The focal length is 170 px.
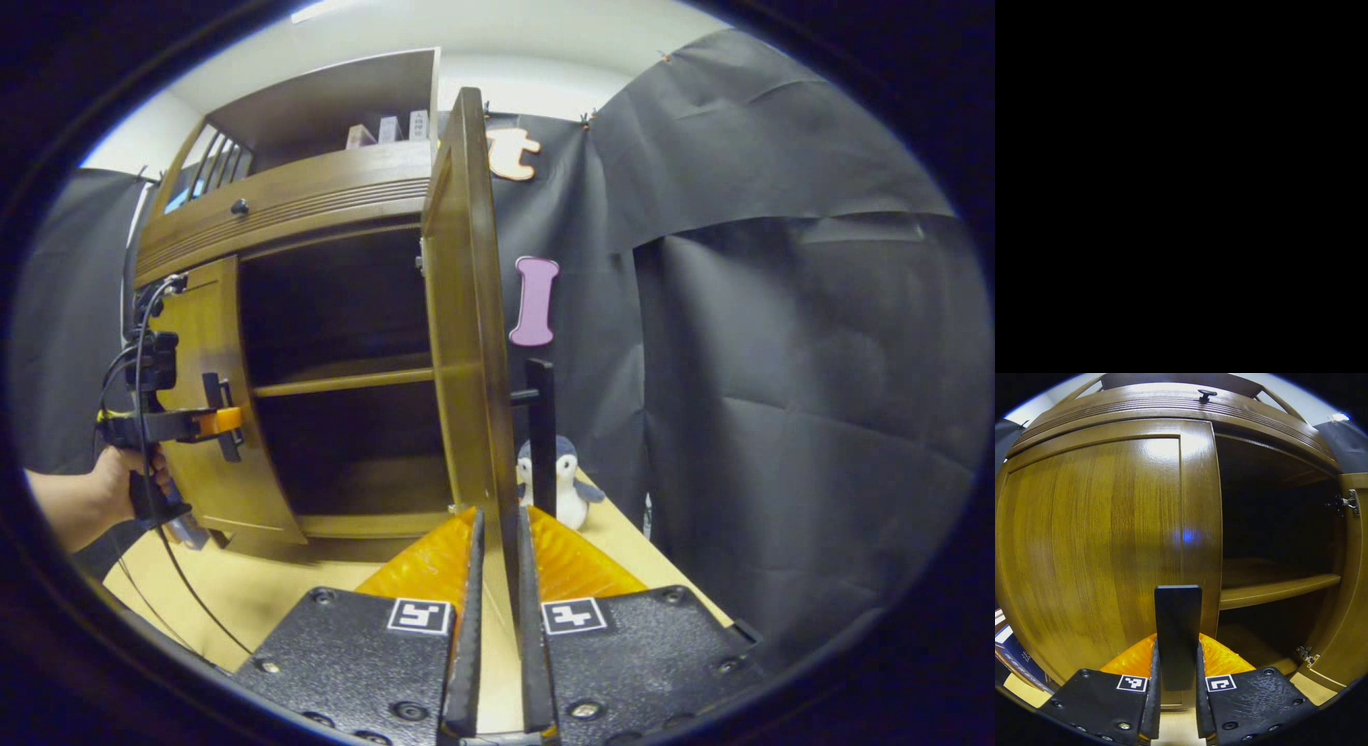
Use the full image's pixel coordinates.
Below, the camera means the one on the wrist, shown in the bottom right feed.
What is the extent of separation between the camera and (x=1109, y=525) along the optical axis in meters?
0.120

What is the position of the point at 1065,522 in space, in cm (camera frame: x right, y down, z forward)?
(-10.0, -3.6, 11.4)

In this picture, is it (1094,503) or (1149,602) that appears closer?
(1094,503)

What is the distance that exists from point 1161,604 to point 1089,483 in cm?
12.3

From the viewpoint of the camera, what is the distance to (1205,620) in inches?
5.50

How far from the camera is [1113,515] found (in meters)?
0.119

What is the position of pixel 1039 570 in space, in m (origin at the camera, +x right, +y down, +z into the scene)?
(-0.139, 0.012, 0.117)

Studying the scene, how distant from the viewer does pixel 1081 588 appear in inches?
5.02

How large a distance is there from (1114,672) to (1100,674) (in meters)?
0.012

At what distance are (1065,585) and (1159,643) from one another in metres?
0.103

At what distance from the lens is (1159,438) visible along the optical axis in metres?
0.107

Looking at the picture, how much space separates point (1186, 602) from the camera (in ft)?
0.339

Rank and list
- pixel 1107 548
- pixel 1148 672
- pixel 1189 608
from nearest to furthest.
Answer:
pixel 1148 672
pixel 1189 608
pixel 1107 548

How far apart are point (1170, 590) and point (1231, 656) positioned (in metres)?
0.066

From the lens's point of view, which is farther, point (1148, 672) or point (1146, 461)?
point (1146, 461)

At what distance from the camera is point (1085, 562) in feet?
0.406

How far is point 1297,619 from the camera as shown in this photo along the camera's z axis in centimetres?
29.9

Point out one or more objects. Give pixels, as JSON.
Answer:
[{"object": "brown wooden shoe cabinet", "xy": [1172, 408]}, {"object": "shelf", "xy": [1280, 588]}]
